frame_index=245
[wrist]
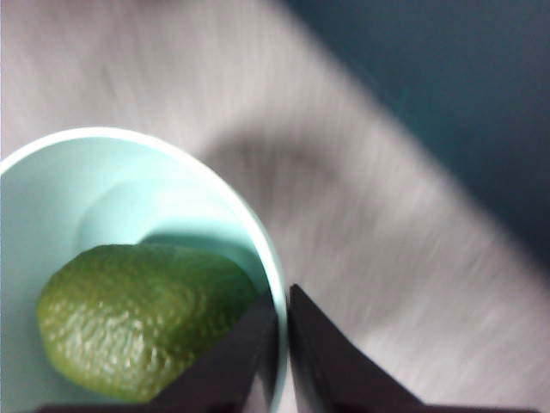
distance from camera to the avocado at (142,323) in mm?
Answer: 120 mm
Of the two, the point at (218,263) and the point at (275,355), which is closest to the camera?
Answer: the point at (275,355)
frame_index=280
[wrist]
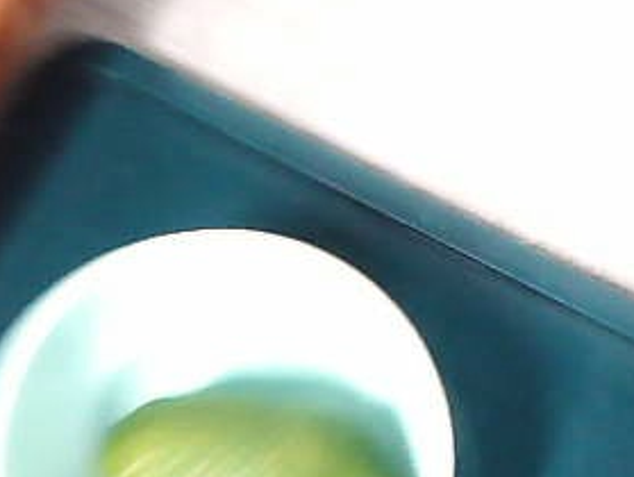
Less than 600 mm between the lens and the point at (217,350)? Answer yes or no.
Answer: yes
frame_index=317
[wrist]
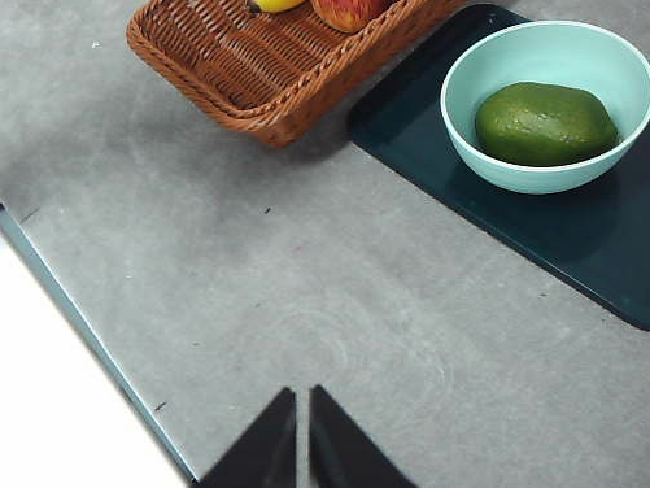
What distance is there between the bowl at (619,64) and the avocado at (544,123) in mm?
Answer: 63 mm
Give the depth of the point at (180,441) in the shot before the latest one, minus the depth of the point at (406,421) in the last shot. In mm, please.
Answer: -84 mm
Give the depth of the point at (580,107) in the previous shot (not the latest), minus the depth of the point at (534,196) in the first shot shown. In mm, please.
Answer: 148 mm
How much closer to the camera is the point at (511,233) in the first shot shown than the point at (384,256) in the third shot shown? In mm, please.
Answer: 229 mm
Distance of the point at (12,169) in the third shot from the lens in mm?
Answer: 526 mm
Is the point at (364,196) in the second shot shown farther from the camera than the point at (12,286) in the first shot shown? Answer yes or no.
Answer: yes
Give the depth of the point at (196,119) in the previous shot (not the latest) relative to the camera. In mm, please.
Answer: 333 mm
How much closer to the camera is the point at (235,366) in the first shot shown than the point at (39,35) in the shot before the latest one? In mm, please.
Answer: 273 mm
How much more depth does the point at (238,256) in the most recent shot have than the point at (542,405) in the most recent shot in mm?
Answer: 96 mm
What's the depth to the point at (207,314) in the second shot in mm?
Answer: 277 mm
